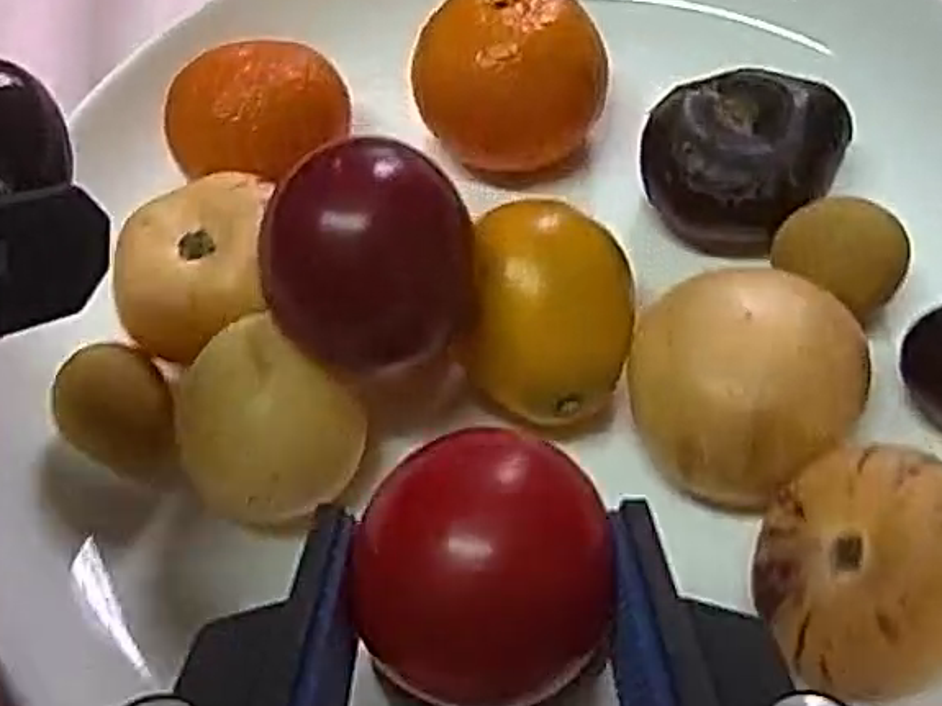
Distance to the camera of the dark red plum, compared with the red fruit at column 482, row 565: farther.
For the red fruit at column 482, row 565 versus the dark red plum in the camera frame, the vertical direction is down.
